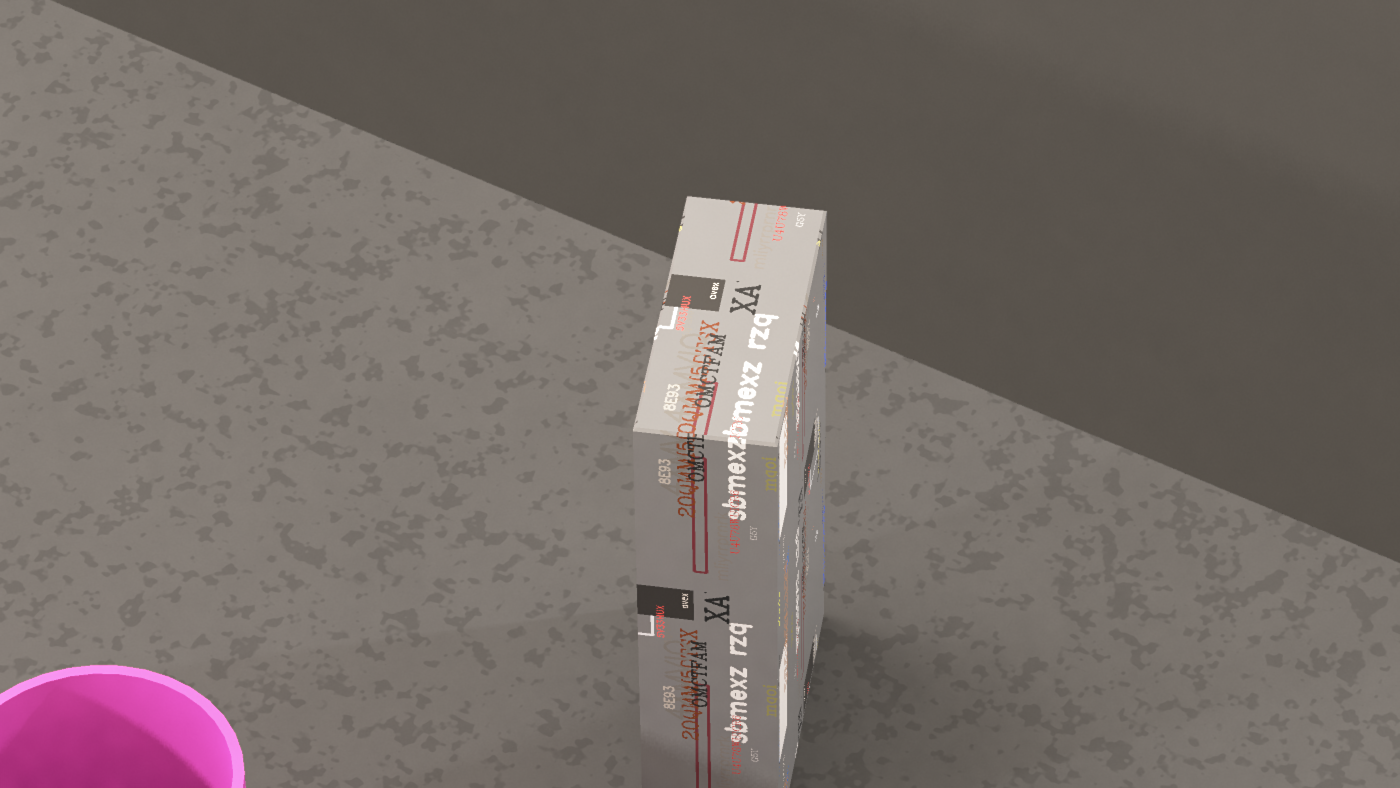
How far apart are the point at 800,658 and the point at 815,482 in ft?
0.170

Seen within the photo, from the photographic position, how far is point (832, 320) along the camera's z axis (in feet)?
7.727

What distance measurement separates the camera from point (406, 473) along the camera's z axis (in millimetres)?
1894

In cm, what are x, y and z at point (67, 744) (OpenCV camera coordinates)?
(-17.4, 9.6, 173.5)

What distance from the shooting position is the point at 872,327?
2.345m

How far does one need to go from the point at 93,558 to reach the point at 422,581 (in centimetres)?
9.8

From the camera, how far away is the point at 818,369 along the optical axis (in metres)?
1.758

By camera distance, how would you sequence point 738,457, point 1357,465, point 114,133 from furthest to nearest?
point 1357,465 > point 114,133 > point 738,457

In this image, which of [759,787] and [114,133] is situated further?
[114,133]

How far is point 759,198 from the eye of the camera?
2.332 metres

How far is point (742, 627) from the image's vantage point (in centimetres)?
172.6

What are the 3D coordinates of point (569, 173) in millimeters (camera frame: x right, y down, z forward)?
(-49, -83, 2382)

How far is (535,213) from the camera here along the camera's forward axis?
6.461ft

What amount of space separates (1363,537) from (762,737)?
1.849 ft

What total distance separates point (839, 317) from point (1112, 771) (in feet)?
1.845

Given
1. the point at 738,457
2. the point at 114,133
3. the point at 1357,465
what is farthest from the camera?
the point at 1357,465

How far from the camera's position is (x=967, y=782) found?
5.932 feet

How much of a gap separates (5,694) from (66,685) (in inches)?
0.68

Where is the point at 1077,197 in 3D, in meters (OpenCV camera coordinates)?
(0.134, -0.070, 2.237)

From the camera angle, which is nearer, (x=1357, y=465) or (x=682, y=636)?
(x=682, y=636)

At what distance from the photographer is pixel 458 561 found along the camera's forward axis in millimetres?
1869

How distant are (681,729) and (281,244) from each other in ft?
0.899
